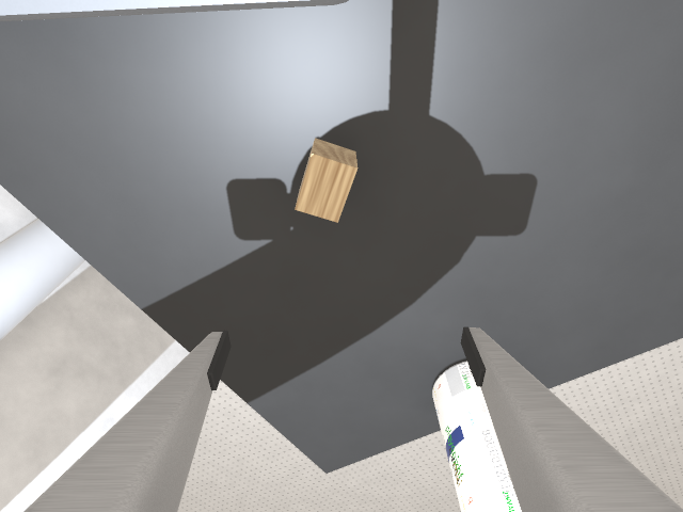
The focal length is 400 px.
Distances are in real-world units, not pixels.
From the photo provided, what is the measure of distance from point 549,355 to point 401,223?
16.8 cm

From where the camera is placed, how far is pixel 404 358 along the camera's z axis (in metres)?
0.31

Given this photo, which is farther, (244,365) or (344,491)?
(344,491)

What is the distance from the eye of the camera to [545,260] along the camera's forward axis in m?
0.27

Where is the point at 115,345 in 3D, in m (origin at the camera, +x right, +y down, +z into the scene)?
(-0.370, 0.146, 0.655)

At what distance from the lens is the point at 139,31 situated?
0.647 feet

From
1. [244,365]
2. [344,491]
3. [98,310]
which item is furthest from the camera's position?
[344,491]

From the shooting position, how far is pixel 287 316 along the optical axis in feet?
0.95

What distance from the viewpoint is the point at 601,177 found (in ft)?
0.78

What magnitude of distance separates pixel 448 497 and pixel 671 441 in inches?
34.87

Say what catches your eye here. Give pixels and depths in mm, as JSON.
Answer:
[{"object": "block", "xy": [327, 180], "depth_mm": 205}, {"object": "can", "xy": [472, 444], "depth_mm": 255}]

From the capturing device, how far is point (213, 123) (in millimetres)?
220

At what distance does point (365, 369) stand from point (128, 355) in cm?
51.8

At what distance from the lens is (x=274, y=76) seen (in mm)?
208

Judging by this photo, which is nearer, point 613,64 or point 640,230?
point 613,64

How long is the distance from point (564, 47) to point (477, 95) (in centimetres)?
4.6

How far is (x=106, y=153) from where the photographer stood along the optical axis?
0.23 m

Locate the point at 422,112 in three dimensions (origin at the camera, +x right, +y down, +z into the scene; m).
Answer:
(0.044, -0.078, 0.217)
